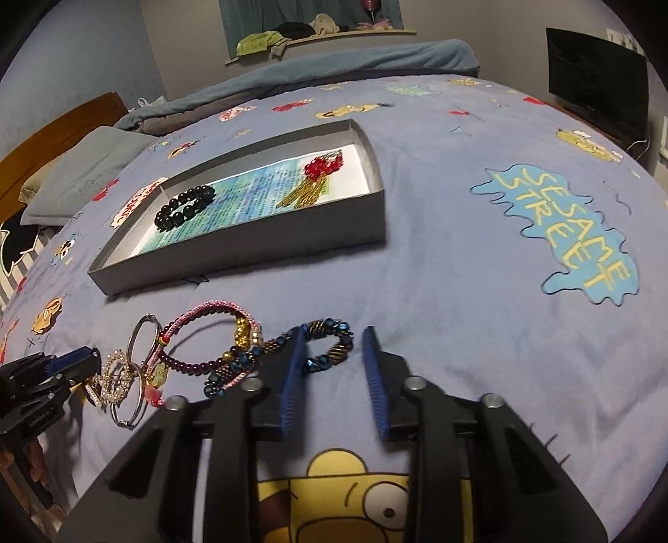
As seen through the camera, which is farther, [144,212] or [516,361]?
[144,212]

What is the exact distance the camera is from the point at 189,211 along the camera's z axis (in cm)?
25.5

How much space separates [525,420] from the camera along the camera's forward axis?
73 mm

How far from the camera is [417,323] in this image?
0.118 meters

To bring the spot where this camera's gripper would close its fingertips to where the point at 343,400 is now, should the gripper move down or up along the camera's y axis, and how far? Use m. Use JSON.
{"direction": "down", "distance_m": 0.017}

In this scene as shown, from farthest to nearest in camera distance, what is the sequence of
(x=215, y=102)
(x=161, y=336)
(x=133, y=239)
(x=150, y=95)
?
(x=150, y=95), (x=215, y=102), (x=133, y=239), (x=161, y=336)

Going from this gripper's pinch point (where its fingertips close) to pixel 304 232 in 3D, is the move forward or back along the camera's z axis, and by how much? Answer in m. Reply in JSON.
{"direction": "forward", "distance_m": 0.024}

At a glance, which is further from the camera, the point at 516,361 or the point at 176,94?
the point at 176,94

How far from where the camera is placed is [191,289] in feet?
0.563

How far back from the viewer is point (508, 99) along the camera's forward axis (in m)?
0.421

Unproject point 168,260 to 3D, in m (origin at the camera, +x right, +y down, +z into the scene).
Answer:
(-0.122, -0.010, 0.165)

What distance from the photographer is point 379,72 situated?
81.3 cm

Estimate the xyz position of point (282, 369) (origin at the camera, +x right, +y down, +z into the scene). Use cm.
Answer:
(-1.8, 3.4, 8.7)

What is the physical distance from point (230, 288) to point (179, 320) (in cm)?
4.1

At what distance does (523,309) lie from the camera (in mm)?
107

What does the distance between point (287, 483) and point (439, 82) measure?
0.959m

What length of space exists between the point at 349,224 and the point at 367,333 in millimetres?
67

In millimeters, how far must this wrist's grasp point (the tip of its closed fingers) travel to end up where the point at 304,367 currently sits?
24

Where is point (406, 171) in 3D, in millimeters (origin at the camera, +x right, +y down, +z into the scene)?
(69, -94, 217)

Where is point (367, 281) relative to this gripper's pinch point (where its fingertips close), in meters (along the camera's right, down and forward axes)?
(0.019, -0.032, 0.014)

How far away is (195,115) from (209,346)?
1219 millimetres

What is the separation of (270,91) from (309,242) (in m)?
1.104

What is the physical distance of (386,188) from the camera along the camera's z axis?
0.203 m

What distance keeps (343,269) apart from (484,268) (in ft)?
0.278

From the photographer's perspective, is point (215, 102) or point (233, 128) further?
point (215, 102)

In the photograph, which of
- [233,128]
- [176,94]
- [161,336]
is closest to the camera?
[161,336]

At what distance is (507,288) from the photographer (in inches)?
4.64
